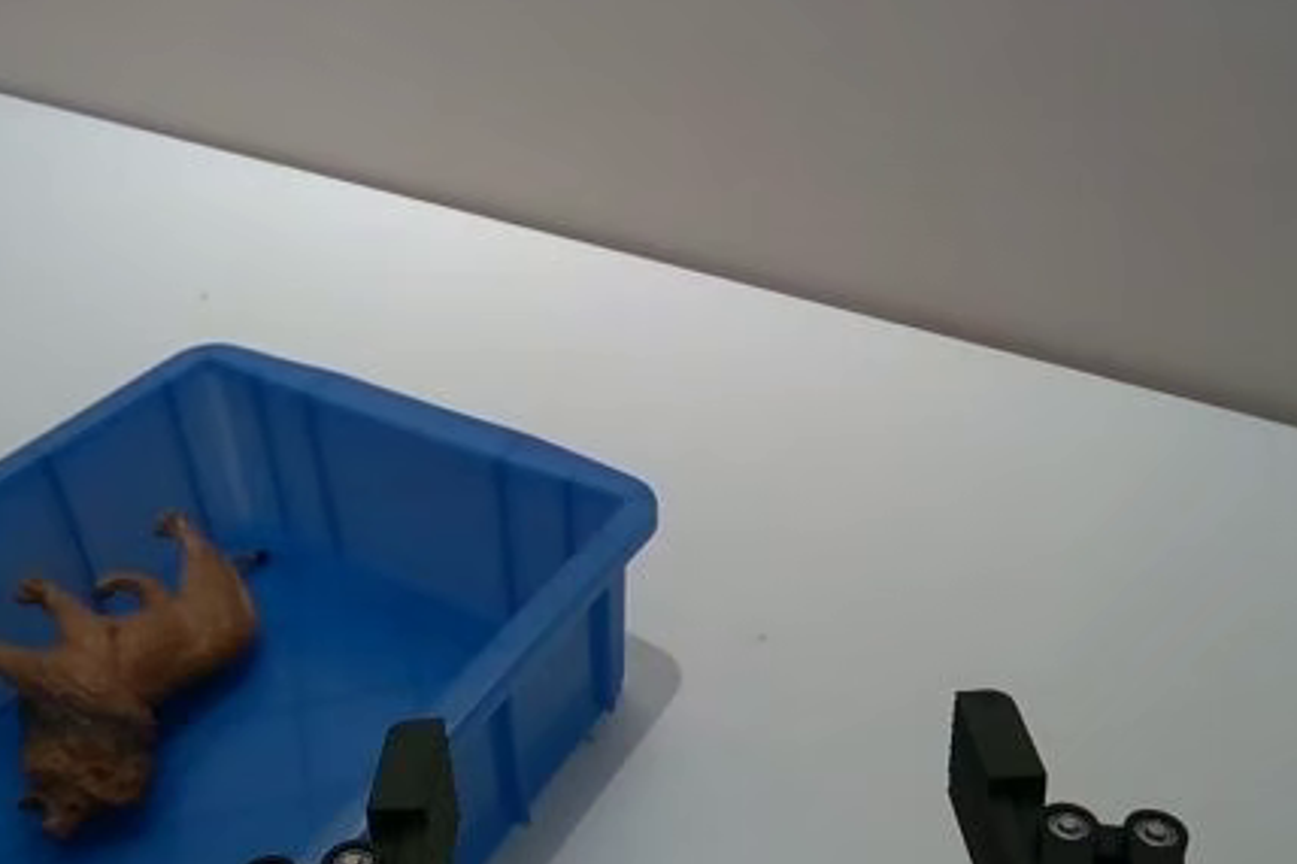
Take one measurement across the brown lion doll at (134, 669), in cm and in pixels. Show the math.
Actual span ~ 6.9 cm
Edges: (23, 720), (255, 614)
Span in pixels = sqrt((255 - 23)**2 + (720 - 614)**2) = 255 px
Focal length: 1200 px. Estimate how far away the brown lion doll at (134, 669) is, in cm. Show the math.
Depth = focal length * actual span / span in pixels = 1200 * 6.9 / 255 = 32.5 cm
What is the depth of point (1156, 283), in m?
0.491
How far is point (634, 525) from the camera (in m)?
0.325
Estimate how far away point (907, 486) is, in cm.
45.1
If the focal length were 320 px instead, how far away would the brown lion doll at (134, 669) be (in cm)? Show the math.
Depth = focal length * actual span / span in pixels = 320 * 6.9 / 255 = 8.7 cm
